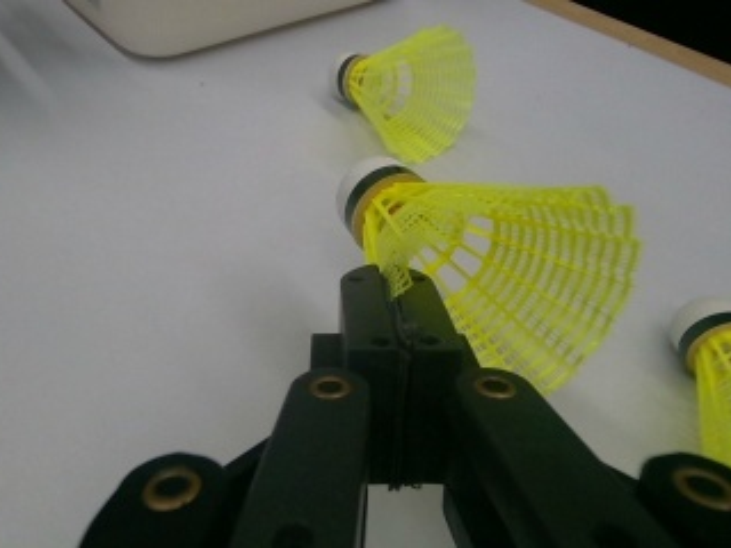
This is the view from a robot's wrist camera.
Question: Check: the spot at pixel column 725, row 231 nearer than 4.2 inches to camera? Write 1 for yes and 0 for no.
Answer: 0

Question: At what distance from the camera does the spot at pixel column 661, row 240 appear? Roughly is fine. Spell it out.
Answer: Ten inches.

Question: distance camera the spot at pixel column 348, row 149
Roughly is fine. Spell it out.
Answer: Ten inches.

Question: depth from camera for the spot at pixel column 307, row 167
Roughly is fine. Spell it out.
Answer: Ten inches.

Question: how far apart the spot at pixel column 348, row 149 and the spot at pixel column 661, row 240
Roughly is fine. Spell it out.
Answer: Six inches.

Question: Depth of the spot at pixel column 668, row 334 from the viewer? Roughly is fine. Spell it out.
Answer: Eight inches.

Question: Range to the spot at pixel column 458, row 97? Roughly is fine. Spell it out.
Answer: Ten inches.

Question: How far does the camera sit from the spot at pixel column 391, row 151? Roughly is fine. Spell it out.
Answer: Ten inches.

